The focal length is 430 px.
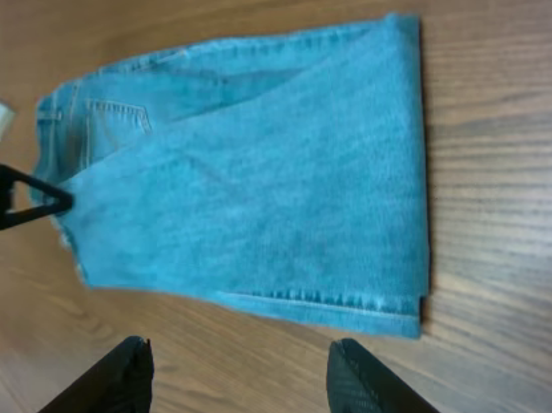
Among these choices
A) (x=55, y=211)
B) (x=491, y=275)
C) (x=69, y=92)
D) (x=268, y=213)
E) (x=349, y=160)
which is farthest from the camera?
(x=69, y=92)

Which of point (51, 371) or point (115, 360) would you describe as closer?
point (115, 360)

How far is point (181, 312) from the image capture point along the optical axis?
0.440 meters

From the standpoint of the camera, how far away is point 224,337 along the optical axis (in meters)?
0.405

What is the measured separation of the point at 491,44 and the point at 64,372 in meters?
0.609

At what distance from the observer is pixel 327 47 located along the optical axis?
1.157 feet

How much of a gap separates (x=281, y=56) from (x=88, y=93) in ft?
0.949

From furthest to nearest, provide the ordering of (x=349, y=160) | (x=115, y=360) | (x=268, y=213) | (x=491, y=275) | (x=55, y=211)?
(x=55, y=211), (x=268, y=213), (x=349, y=160), (x=491, y=275), (x=115, y=360)

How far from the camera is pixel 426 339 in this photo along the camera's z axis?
301 mm

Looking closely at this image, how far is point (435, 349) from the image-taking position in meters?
0.297

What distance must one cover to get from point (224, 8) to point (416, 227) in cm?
30.3

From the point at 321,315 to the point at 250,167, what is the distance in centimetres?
14.0

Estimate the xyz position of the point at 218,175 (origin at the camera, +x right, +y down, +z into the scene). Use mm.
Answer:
(-54, -29, 403)

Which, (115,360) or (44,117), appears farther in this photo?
(44,117)

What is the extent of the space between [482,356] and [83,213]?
42.9cm

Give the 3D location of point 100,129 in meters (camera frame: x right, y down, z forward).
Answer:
(-0.216, -0.095, 0.511)

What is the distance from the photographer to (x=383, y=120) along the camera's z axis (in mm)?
314

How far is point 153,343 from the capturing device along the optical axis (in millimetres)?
461

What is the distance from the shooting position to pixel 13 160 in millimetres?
722

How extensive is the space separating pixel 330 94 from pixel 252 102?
7.8 cm

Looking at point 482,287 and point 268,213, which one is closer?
point 482,287

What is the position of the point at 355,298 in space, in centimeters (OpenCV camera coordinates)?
(5.8, 6.7, 32.3)

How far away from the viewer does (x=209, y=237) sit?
408 mm
